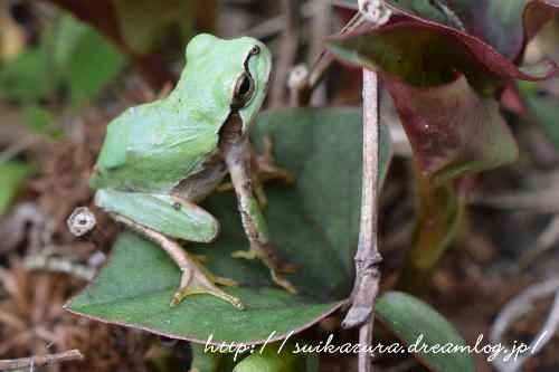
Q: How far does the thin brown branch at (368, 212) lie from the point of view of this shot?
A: 10.4 centimetres.
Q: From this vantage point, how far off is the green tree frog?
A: It's 11.8 centimetres away.
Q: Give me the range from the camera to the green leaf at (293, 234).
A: 12.3 centimetres from the camera.
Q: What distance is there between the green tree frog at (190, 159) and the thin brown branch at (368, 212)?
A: Approximately 2.6 centimetres.
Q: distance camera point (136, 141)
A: Maybe 11.8 centimetres.
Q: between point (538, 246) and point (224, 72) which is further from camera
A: Point (538, 246) sits farther back.
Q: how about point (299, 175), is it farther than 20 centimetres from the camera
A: No.
